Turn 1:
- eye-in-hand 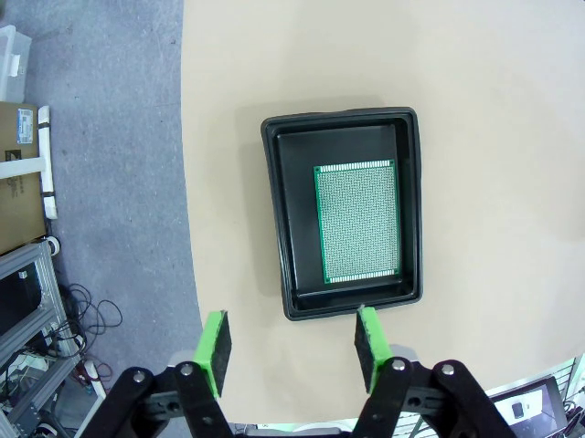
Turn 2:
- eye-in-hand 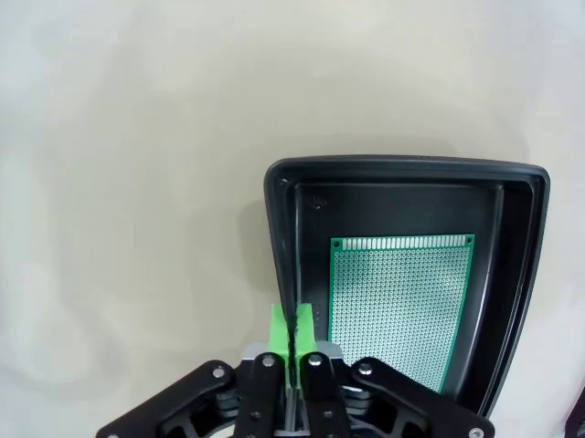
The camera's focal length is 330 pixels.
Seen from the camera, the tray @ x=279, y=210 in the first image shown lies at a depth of 0.285 m.
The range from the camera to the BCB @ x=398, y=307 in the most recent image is 0.156 m.
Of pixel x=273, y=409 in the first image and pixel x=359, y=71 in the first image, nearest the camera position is pixel x=359, y=71 in the first image.
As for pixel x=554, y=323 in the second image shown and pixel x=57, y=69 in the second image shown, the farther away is pixel x=554, y=323 in the second image shown.
